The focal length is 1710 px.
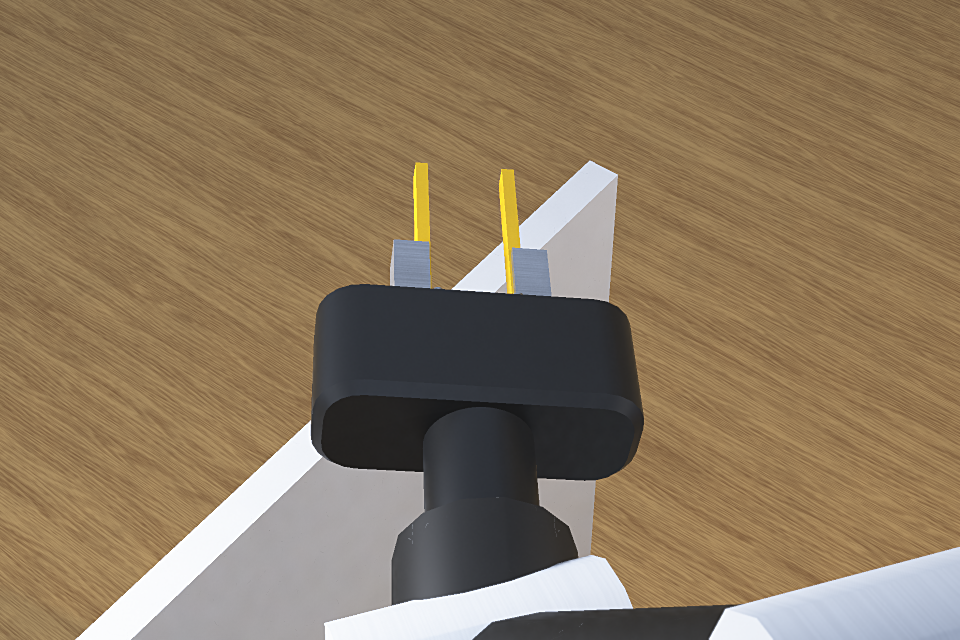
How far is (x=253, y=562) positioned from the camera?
33.25 inches

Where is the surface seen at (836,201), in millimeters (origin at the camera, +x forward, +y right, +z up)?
(2204, 460, 153)

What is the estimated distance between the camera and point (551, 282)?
98.2 centimetres

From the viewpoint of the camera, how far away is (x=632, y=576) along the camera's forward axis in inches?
71.75

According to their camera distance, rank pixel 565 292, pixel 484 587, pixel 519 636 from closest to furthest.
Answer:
pixel 519 636
pixel 484 587
pixel 565 292

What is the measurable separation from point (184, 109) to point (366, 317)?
67.08 inches

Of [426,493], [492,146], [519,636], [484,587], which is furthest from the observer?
[492,146]

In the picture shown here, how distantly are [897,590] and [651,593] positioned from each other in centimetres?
147.0

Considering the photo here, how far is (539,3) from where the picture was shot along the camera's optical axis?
2.484m

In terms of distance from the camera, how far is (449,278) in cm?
211.7

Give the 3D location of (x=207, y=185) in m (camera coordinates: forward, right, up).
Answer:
(2.232, -0.356, 0.176)

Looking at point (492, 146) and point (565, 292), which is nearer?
point (565, 292)

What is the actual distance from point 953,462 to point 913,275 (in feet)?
0.951

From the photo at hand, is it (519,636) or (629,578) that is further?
(629,578)

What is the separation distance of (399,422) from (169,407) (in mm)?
1345

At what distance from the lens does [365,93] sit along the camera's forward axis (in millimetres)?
2353

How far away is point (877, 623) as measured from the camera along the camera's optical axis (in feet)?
1.146

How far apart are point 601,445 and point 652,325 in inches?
54.25

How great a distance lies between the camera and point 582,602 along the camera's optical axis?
0.576 meters

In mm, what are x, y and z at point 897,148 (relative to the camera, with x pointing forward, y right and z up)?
(2271, 555, 228)

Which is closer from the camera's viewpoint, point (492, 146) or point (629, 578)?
point (629, 578)

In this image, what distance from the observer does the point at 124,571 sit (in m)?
1.831

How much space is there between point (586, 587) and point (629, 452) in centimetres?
12.4
